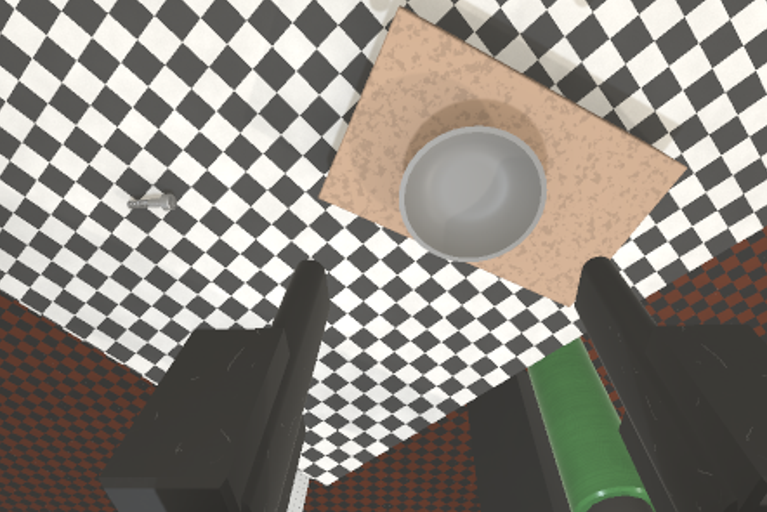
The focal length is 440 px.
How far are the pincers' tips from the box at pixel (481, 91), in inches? ~5.5 inches
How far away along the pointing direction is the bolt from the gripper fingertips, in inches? ~6.4 inches
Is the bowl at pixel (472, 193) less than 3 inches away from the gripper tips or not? no
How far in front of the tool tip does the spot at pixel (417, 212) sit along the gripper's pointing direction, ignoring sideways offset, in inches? ~4.7 inches
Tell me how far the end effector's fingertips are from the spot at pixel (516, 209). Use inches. ~5.4 inches
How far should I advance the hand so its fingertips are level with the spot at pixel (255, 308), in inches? ~6.7 inches
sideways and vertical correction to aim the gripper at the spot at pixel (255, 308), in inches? left by 5.5 inches; down by 5.8 inches
